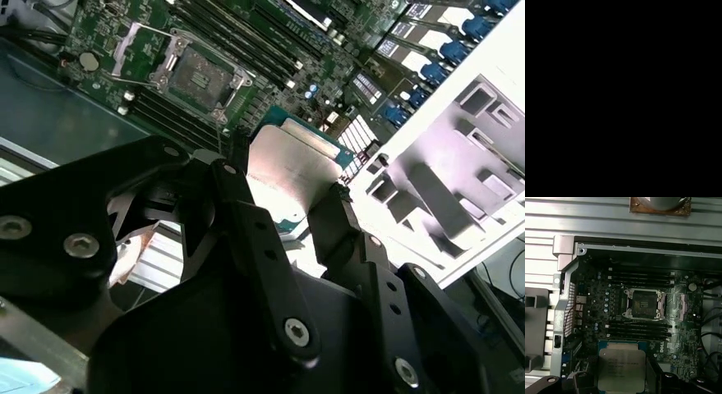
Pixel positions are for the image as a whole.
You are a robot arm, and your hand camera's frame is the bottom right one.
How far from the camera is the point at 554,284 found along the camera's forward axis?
0.892 ft

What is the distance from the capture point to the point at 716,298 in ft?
1.446

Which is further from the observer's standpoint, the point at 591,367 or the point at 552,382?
the point at 591,367

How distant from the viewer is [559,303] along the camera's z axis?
264 mm

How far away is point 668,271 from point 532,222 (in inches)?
14.71

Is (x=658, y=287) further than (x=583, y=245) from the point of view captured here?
Yes

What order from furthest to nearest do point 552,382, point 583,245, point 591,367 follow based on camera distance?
point 583,245, point 591,367, point 552,382

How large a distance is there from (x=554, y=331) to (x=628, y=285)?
0.214 metres

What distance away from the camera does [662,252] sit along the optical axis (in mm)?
267

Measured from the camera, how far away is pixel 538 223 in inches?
16.76

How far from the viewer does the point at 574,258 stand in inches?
10.30

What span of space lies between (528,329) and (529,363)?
0.275ft

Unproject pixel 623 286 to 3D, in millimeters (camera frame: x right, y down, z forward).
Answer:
(-1, -21, 411)

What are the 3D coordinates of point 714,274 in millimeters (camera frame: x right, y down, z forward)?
(228, -53, 440)

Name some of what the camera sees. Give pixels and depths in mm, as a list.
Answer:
- green motherboard [600,308]: 406 mm
- socket [643,304]: 412 mm

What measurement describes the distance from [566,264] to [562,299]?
5.8cm

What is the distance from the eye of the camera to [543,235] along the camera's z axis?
1.396 ft

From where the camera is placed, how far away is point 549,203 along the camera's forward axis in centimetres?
43.0
